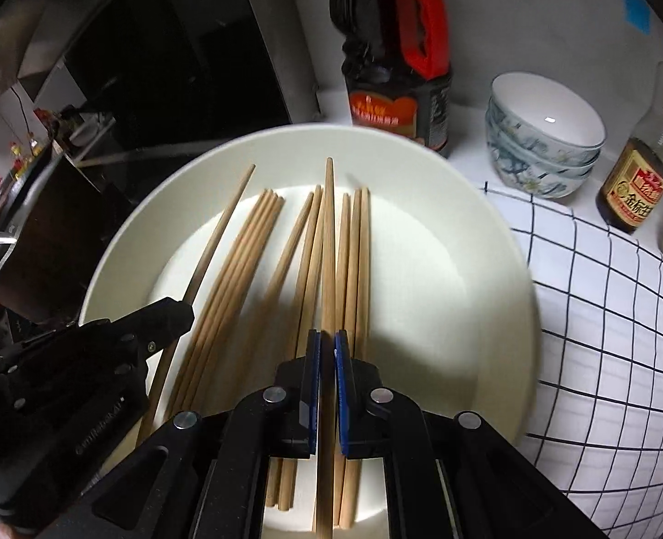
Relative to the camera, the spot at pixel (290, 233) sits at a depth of 0.220 m.
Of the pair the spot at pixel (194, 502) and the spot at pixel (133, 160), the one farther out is the spot at pixel (133, 160).
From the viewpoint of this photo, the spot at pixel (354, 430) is 0.069 m away.
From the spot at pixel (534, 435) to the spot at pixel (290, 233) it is 0.243 m.
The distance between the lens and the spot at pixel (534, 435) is 0.134 m.
